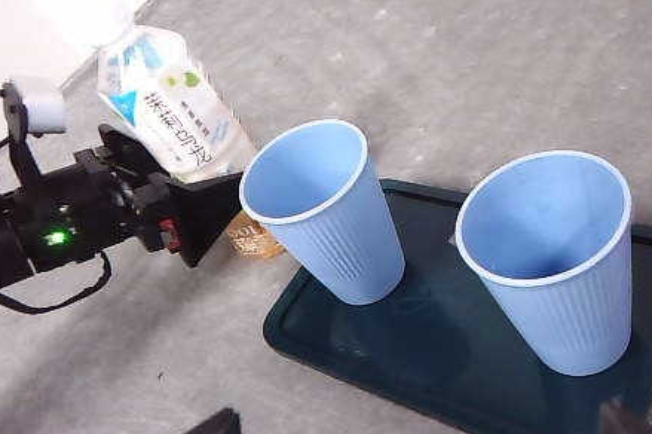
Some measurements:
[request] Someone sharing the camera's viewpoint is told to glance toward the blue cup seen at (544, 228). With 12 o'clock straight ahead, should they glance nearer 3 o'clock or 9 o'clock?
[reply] 3 o'clock
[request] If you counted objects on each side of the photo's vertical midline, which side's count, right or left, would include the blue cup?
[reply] right
